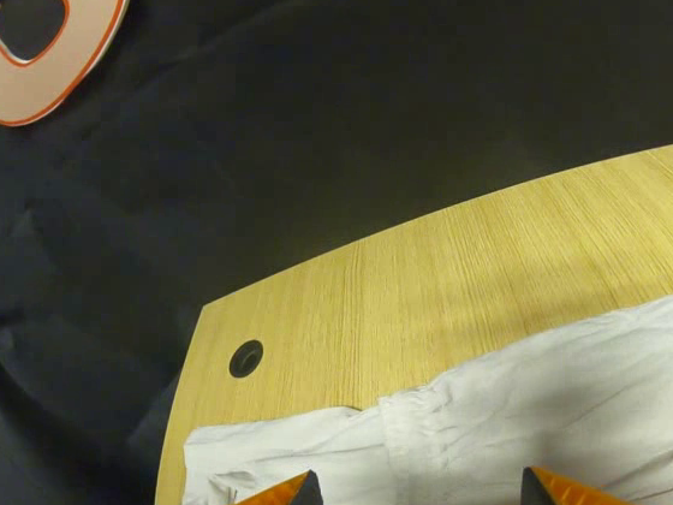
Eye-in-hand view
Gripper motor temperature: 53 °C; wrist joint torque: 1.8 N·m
Q: What is the true 3D distance from the desk near column 577, row 233 to the point near column 398, row 426? Use a full sentence.
A: The point near column 398, row 426 lies at a distance from the desk near column 577, row 233 of about 27.7 cm.
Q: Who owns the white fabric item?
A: The photo can't show who owns it.
Q: What is the distance between the camera and the point near column 398, row 426? Use a full sentence.
A: The estimated depth of the point near column 398, row 426 from the camera is 22.5 cm.
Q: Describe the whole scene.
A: A pale, wrinkled cloth item lies on a light wood-grain tabletop with a round black fitting near one corner. Dark material fills the background, and a pale object with an orange edge shows at the top left. Two orange gripper tips poke in at the bottom.
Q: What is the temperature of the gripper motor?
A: The gripper motor is at 53 °C.
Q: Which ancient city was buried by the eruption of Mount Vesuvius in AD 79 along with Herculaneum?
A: Pompeii
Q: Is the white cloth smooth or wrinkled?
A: Wrinkled
